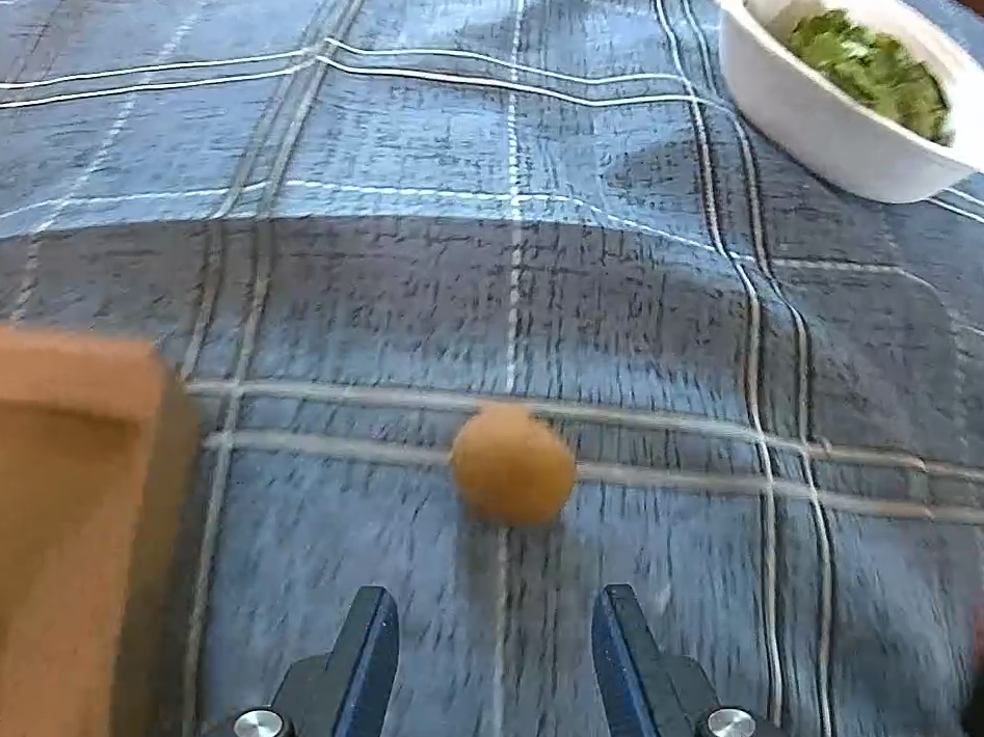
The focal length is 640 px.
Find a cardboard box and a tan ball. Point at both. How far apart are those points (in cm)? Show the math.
Cardboard box: pixel (19, 463), depth: about 14.2 cm
Tan ball: pixel (510, 463), depth: about 14.0 cm
Gap across the image: about 13.4 cm
Depth gap = 14.2 - 14.0 = 0.2 cm
Total distance = sqrt(gap across the image^2 + depth gap^2) = sqrt(13.4^2 + 0.2^2) = 13.4 cm
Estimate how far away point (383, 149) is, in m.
0.190
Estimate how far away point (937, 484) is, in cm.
16.5
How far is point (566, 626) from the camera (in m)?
0.144
